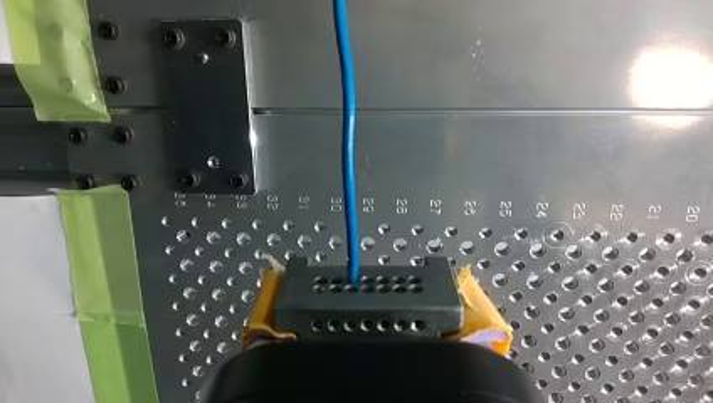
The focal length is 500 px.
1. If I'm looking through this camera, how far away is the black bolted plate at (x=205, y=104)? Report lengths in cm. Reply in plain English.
29.5 centimeters, roughly.
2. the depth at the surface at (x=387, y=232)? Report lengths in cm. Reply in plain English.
I'd say 30.7 centimeters.
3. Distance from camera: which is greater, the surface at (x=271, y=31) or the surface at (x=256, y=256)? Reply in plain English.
I think the surface at (x=256, y=256).
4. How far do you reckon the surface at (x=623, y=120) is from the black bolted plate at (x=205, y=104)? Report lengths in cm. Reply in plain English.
Roughly 23.1 centimeters.
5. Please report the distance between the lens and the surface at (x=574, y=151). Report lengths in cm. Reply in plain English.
Maybe 27.9 centimeters.
